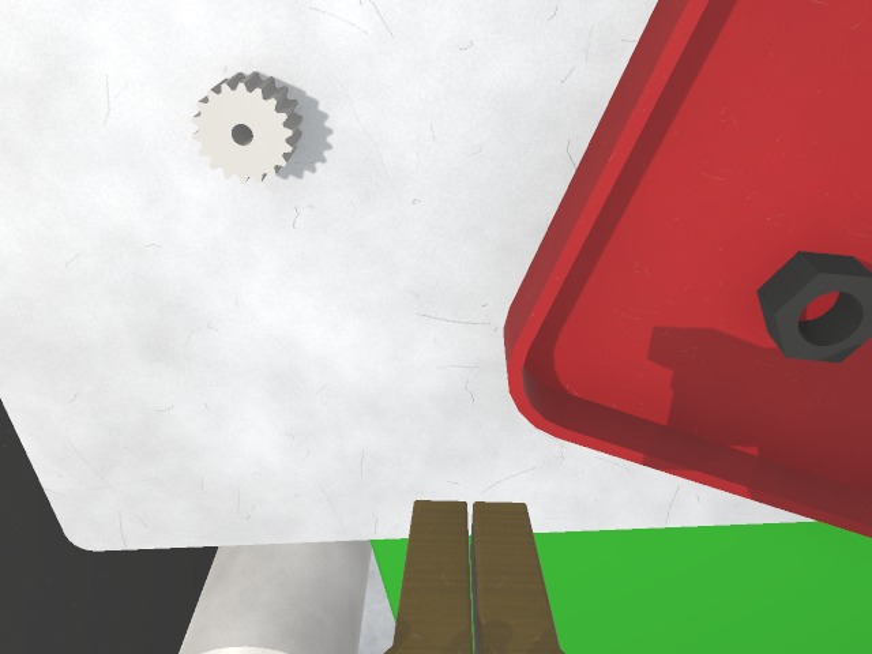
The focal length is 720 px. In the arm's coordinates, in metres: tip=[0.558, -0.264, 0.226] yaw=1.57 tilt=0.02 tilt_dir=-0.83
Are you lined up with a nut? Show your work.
Nut: pixel (827, 327)
Going straight down, the gripper lands at: (463, 243)
Offset right in the picture ~ 0.126 m
Offset up in the picture ~ -0.023 m
Picture right, in the arm's axes = (cos(yaw), sin(yaw)) = (cos(1.57), sin(1.57)) = (0.001, 1.000)
Picture up, in the arm's axes = (-sin(yaw), cos(yaw)) = (-1.000, 0.001)
Move = offset right * picture right + offset up * picture up = 0.126 * (0.001, 1.000) + (-0.023) * (-1.000, 0.001) = (0.023, 0.126) m
Goal = tip + move = (0.558, -0.264) + (0.023, 0.126) = (0.581, -0.138) m
Distance to move = sqrt(0.023**2 + 0.126**2) = 0.128 m
Lined up (within 0.02 m)? 0.128 >= 0.02, so no
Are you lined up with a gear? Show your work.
Gear: pixel (236, 138)
Going straight down, the gripper lands at: (463, 243)
Offset right in the picture ~ -0.070 m
Offset up in the picture ~ 0.038 m
Picture right, in the arm's axes = (cos(yaw), sin(yaw)) = (cos(1.57), sin(1.57)) = (0.001, 1.000)
Picture up, in the arm's axes = (-sin(yaw), cos(yaw)) = (-1.000, 0.001)
Move = offset right * picture right + offset up * picture up = -0.070 * (0.001, 1.000) + 0.038 * (-1.000, 0.001) = (-0.038, -0.070) m
Goal = tip + move = (0.558, -0.264) + (-0.038, -0.070) = (0.520, -0.334) m
Distance to move = sqrt((-0.038)**2 + (-0.070)**2) = 0.080 m
Lined up (within 0.02 m)? 0.080 >= 0.02, so no
